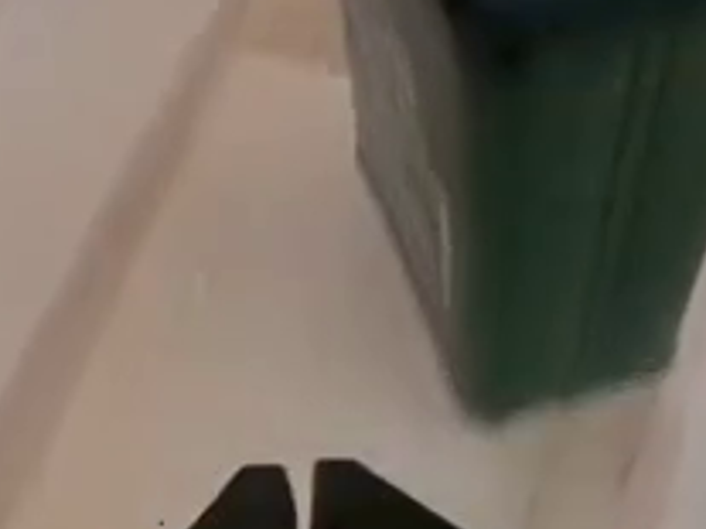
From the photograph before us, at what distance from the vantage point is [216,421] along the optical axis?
0.566ft

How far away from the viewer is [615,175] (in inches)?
4.86

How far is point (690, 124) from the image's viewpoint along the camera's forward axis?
0.394 feet

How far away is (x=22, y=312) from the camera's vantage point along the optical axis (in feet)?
0.620

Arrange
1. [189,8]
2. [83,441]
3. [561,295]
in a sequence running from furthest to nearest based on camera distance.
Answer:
[189,8]
[83,441]
[561,295]

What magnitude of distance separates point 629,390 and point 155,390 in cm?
7.3

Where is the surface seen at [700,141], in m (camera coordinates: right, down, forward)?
(0.036, -0.013, 0.124)

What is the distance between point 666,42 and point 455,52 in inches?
0.74

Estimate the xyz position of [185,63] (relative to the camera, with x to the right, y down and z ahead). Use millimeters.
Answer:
(-33, -39, 213)

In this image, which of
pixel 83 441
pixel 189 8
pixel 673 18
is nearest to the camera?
pixel 673 18

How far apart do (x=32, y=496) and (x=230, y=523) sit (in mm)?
92

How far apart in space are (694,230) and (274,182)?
82 millimetres

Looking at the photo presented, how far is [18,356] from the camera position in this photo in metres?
0.185

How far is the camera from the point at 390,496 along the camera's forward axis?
99 mm

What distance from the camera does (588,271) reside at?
0.455ft

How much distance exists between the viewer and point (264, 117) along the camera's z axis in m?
0.206

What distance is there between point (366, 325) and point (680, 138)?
0.073 m

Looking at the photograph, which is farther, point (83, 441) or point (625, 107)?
point (83, 441)

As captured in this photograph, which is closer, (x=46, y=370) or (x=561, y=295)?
(x=561, y=295)

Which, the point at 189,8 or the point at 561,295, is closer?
the point at 561,295

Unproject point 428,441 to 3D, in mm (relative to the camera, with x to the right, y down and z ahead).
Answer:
(11, 27, 170)

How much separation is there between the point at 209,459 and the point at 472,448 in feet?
0.131

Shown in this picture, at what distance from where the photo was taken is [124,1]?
0.223 metres
